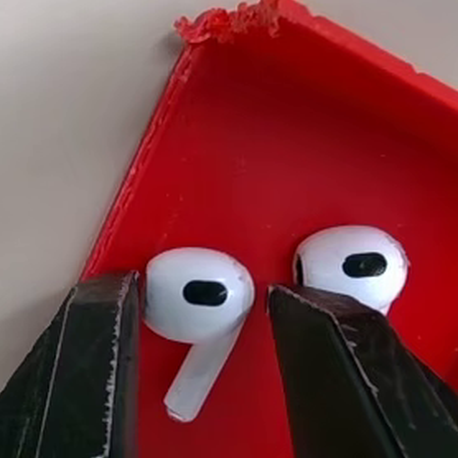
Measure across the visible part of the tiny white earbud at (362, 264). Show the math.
Real size: about 1.7 cm
Edge pixels: (301, 243), (405, 279)
Apparent size = sqrt((405 - 301)^2 + (279 - 243)^2) = 110 px
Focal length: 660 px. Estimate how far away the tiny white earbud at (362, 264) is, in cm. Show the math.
Depth = focal length * real size / apparent size = 660 * 1.7 / 110 = 10.2 cm
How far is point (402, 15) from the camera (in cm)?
10.3
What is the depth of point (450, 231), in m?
0.111
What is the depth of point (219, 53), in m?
0.099
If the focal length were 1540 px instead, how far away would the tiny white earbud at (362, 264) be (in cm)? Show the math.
Depth = focal length * real size / apparent size = 1540 * 1.7 / 110 = 23.8 cm
